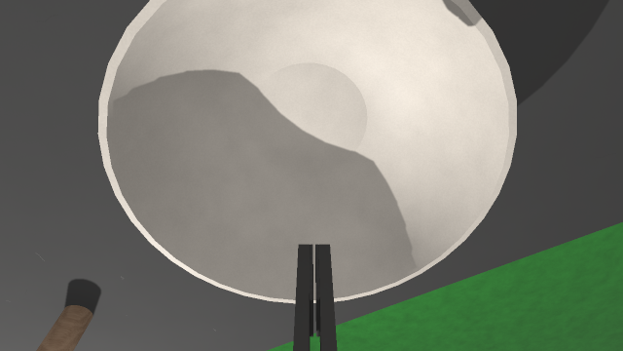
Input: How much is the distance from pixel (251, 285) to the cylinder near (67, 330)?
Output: approximately 19.1 centimeters
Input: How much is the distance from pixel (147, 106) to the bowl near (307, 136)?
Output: approximately 8.5 centimeters
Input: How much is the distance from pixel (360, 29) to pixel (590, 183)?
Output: approximately 19.4 centimeters
